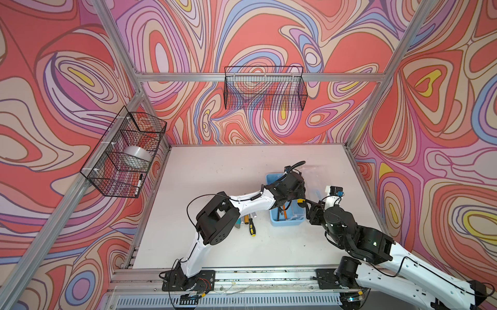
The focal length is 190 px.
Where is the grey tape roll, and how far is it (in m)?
(137, 158), 0.712 m
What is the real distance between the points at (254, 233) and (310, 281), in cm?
29.1
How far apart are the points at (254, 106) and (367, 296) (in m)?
0.995
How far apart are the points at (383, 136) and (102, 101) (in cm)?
123.8
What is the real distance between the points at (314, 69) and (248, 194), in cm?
72.1
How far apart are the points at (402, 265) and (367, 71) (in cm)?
87.6
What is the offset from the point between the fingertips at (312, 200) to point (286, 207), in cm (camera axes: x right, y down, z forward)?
-8.6, 4.1, 7.3
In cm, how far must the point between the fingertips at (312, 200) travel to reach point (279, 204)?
14.0
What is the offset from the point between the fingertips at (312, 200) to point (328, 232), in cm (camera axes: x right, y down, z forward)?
0.2, 6.9, -14.5
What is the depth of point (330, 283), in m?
0.734
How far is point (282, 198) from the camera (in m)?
0.687
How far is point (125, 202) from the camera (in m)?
0.860
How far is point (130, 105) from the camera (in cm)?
87.9
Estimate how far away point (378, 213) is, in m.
0.988
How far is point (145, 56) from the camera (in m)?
0.861
